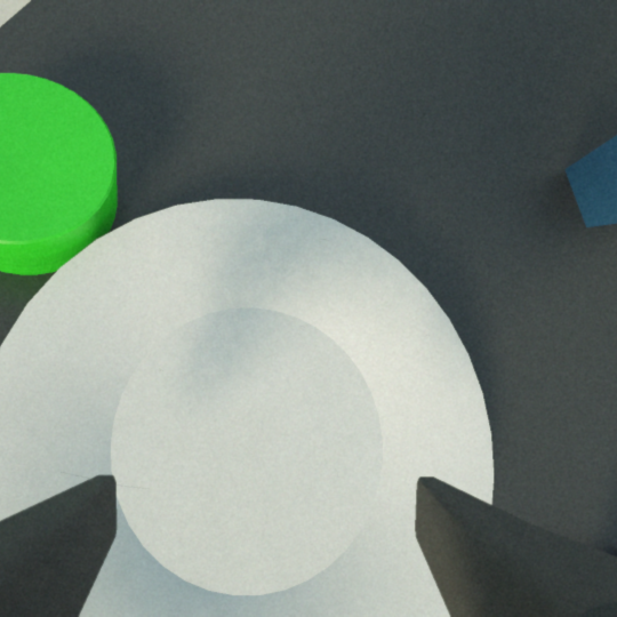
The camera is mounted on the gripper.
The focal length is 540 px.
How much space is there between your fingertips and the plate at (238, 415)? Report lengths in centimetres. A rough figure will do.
4

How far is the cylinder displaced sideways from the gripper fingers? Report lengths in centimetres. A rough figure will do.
7 to the left

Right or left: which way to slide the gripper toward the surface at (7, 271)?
left

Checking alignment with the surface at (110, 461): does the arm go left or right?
left

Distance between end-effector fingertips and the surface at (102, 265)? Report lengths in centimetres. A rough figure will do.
8

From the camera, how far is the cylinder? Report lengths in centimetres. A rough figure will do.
15

